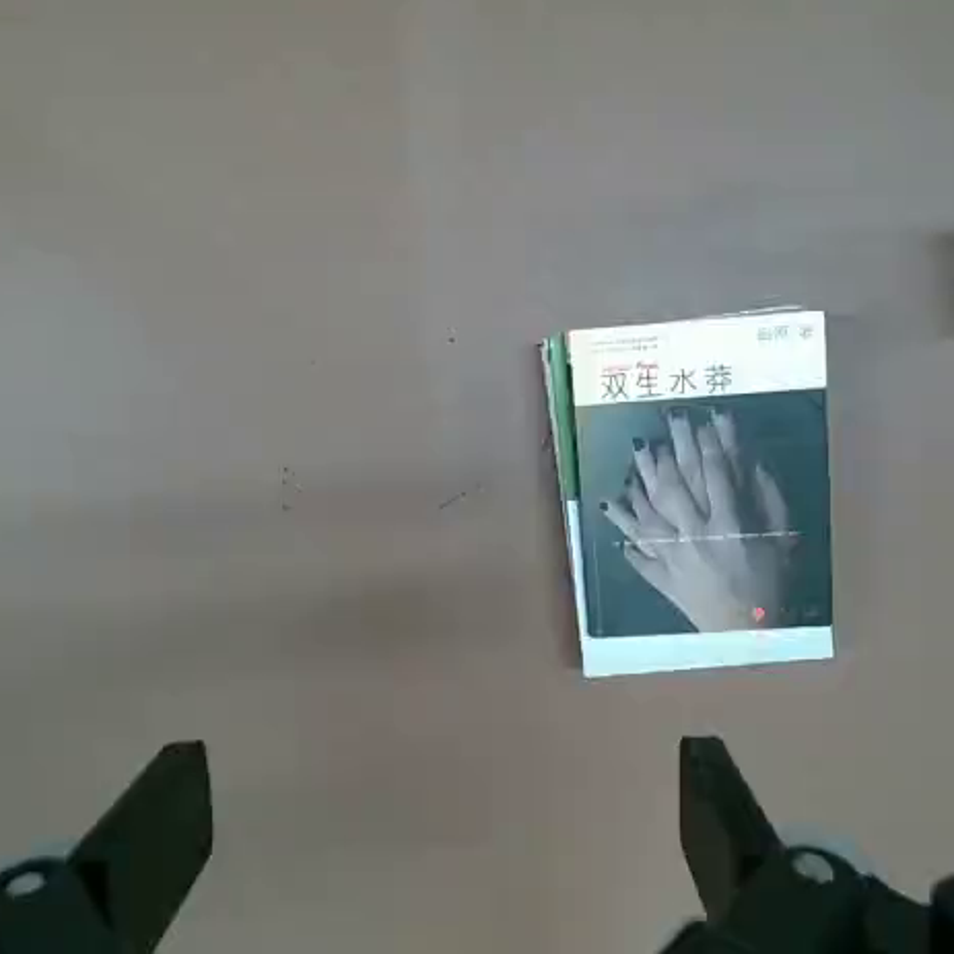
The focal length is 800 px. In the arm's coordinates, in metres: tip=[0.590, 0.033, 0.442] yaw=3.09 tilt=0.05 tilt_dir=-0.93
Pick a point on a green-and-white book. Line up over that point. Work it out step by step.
Green-and-white book: at (563, 425)
Going straight down, the gripper lands at: (506, 492)
Offset right in the image ≈ 0.040 m
Offset up in the image ≈ 0.050 m
Image right, in the arm's axes = (cos(yaw), sin(yaw)) = (cos(3.09), sin(3.09)) = (-0.999, 0.052)
Image up, in the arm's axes = (-sin(yaw), cos(yaw)) = (-0.052, -0.999)
Move = offset right · image right + offset up · image up = 0.040 · (-0.999, 0.052) + 0.050 · (-0.052, -0.999) = (-0.043, -0.048) m
Target = tip + move = (0.590, 0.033) + (-0.043, -0.048) = (0.547, -0.015) m
Length of the move = √((-0.043)² + (-0.048)²) = 0.064 m
Lined up already (within 0.02 m)? 0.064 ≥ 0.02, so no
